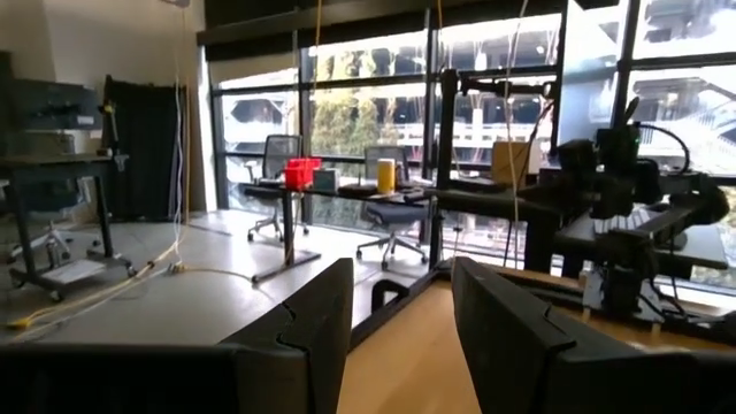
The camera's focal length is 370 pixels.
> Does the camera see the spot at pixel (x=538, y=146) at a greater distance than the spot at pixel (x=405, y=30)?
No.
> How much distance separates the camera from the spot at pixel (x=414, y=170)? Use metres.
3.6 m.
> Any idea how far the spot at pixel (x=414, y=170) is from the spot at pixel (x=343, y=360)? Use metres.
3.6 m.
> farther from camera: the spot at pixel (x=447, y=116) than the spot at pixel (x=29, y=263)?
No.
